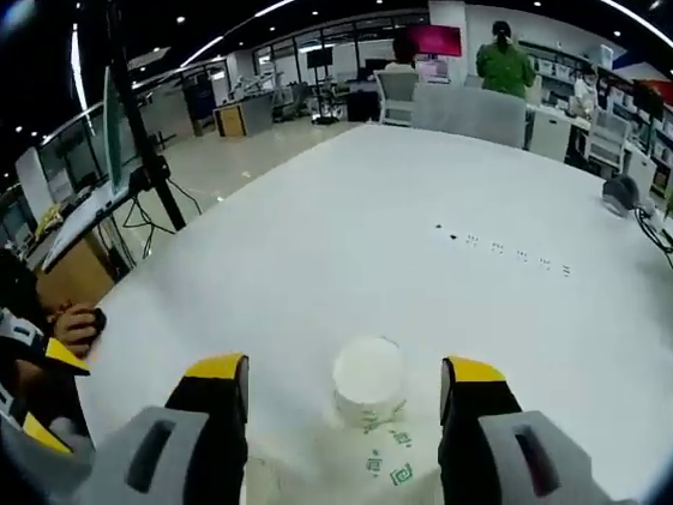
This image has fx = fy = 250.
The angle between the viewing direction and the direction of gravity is 49°.
